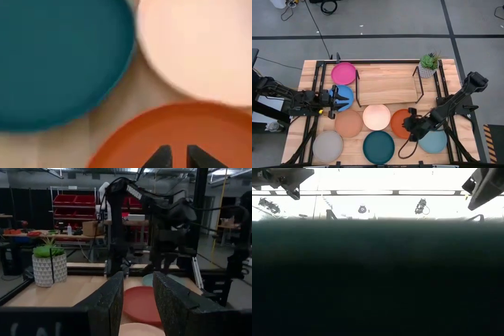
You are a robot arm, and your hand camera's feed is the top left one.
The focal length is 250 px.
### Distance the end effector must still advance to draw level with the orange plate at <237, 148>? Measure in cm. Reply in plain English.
The forward offset of the orange plate at <237, 148> from the gripper's fingertips along the gripper's pointing direction is 10.2 centimeters.

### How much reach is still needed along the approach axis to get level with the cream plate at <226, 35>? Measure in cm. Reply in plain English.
Along the gripper's pointing direction, the cream plate at <226, 35> lies ahead of the fingertips by 17.7 centimeters.

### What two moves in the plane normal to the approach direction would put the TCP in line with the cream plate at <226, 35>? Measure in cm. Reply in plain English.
The alignment correction needed for the cream plate at <226, 35> in the gripper frame is 6.1 centimeters right and 3.7 centimeters up.

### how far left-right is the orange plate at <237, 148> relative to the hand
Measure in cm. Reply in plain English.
The left/right gap between the gripper fingers and the orange plate at <237, 148> measures 6.0 centimeters right.

